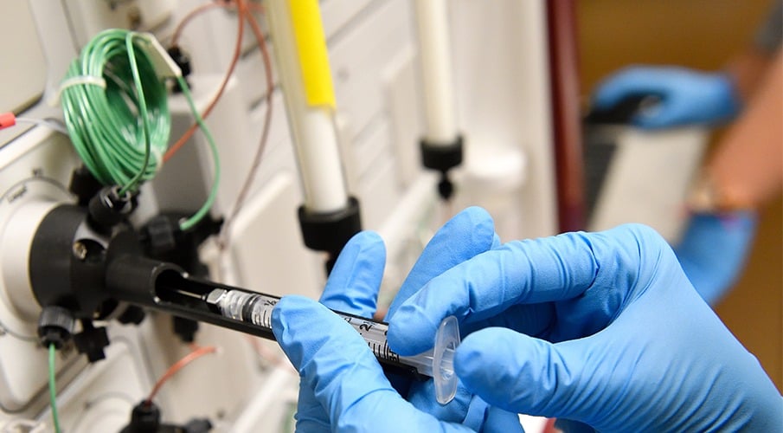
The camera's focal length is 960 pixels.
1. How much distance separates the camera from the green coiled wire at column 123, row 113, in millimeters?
393 millimeters
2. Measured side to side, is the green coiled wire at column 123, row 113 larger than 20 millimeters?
yep
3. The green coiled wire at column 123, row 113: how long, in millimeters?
82 millimeters
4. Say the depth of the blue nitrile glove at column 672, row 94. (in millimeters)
945 millimeters
